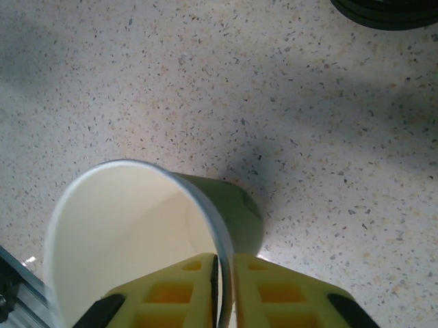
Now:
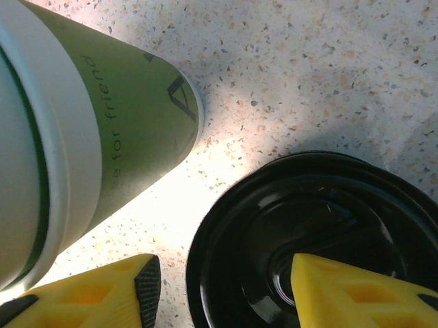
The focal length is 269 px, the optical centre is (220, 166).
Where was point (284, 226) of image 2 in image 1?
out of view
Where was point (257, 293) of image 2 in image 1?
out of view
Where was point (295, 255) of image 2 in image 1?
on the gripper
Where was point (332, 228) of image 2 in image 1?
out of view
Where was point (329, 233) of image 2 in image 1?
out of view
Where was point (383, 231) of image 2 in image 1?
out of view
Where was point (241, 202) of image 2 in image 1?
out of view
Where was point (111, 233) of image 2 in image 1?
[185, 94]
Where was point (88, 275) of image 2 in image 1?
on the gripper
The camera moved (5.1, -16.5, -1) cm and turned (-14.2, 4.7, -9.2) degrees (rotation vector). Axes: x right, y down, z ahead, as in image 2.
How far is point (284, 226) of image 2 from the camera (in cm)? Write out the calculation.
Match in image 1: out of view, so can't triangulate
Depth ≈ 11.5 cm
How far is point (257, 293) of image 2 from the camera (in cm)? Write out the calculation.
Match in image 1: out of view, so can't triangulate
Depth ≈ 12.3 cm
